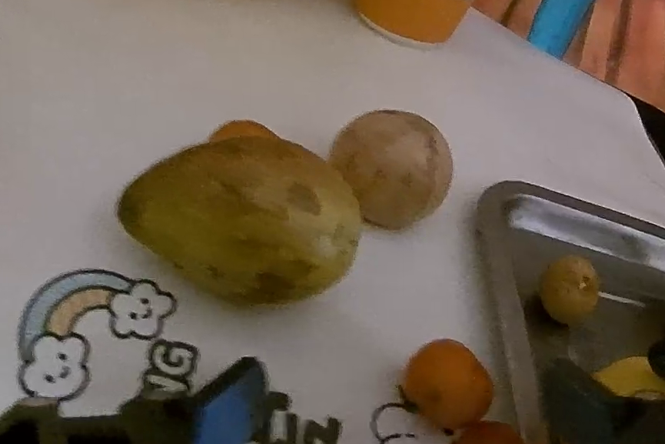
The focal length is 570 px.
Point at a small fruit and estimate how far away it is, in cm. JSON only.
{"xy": [446, 381], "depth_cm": 17.0}
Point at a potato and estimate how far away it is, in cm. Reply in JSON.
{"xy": [394, 158], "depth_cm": 21.8}
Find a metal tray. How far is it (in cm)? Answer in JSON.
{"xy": [527, 225], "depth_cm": 28.1}
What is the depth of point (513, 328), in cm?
21.3
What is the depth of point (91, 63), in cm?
22.9
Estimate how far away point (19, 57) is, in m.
0.210
